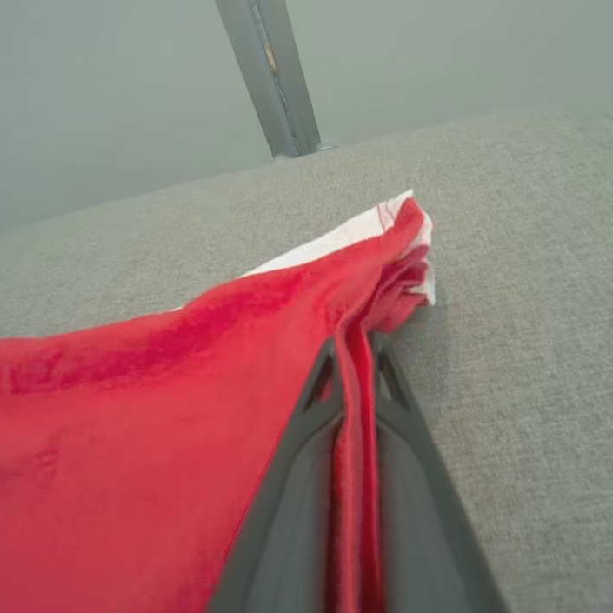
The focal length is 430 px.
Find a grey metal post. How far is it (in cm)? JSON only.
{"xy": [280, 118], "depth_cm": 58.0}
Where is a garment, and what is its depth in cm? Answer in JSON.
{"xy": [24, 472], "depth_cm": 13.6}
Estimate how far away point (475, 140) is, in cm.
27.7
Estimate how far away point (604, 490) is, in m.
0.12
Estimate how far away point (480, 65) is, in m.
0.55
